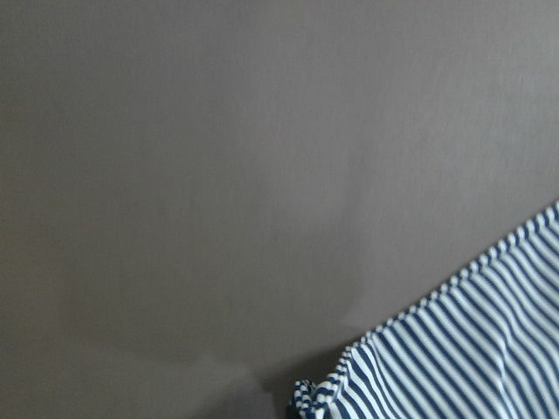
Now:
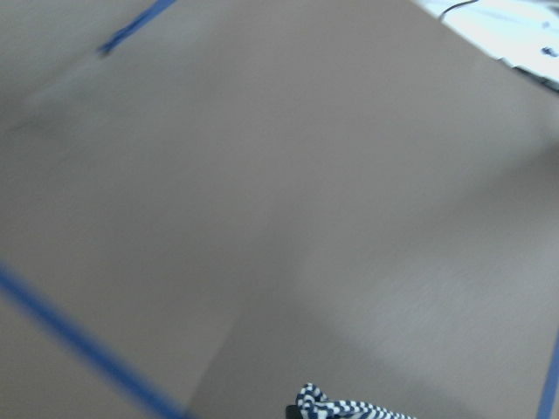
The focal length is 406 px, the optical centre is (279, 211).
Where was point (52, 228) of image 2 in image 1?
out of view
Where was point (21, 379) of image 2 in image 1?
out of view
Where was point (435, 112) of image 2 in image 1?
out of view
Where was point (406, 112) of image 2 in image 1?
out of view
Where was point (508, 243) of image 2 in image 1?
out of view
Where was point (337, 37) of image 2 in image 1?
out of view
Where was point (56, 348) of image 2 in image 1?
out of view
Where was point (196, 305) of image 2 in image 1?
out of view
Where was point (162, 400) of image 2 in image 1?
out of view
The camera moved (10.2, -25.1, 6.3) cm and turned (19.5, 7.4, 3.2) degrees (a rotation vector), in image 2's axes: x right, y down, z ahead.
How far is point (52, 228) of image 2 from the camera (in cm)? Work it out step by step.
Match in image 1: out of view, so can't triangulate
Depth ≈ 24.5 cm
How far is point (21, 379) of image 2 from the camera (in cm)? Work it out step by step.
Match in image 1: out of view, so can't triangulate
Depth ≈ 21.0 cm
